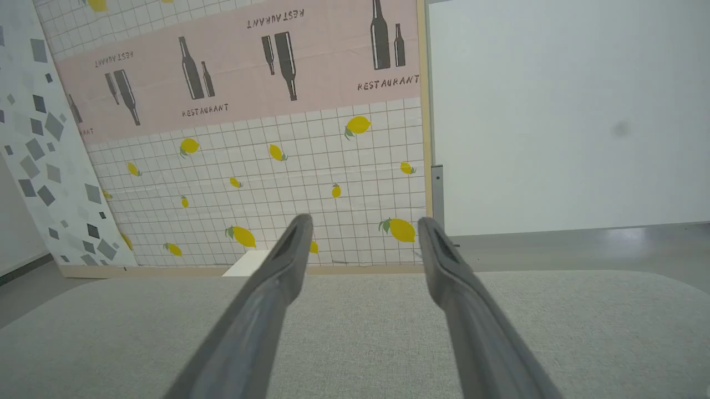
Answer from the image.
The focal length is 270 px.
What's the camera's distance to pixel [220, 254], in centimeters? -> 105.6 centimeters
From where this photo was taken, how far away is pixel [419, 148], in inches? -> 31.4 inches
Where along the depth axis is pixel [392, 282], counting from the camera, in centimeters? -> 40.0 centimeters
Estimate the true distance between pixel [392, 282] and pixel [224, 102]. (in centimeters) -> 76.9 centimeters
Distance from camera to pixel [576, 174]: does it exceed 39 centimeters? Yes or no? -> Yes
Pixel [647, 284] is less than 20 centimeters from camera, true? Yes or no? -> No
